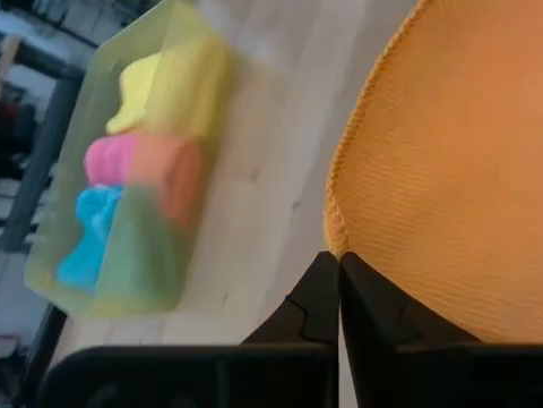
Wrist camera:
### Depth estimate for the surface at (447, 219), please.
147 mm

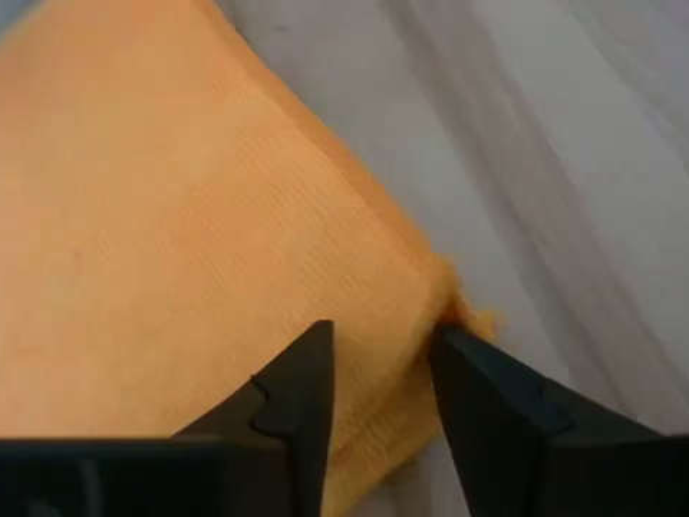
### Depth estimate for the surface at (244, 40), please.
154 mm

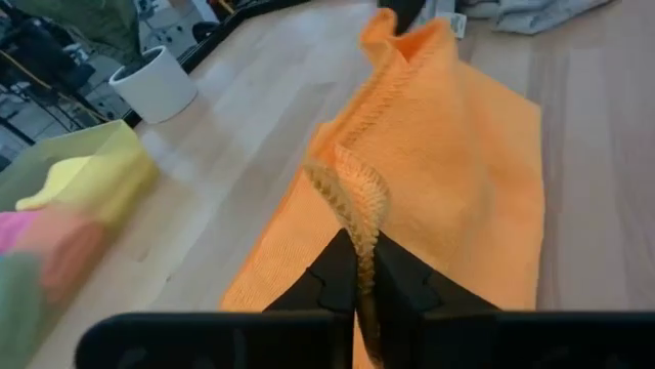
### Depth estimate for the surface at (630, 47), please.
240 mm

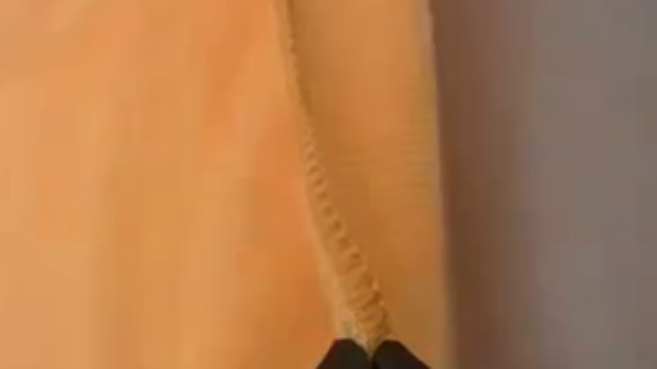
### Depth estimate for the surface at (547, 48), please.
177 mm

